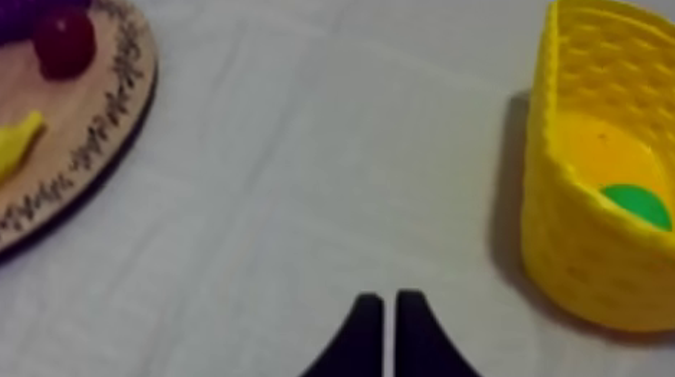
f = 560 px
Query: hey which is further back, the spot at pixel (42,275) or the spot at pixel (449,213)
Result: The spot at pixel (449,213) sits farther back.
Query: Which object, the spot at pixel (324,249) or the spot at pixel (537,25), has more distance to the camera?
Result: The spot at pixel (537,25), it's more distant.
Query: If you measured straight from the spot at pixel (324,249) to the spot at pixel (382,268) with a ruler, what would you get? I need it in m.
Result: It's about 0.033 m.
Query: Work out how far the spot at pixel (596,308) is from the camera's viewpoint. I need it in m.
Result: It's roughly 0.276 m from the lens.
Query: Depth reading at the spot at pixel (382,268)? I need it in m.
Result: Close to 0.305 m.
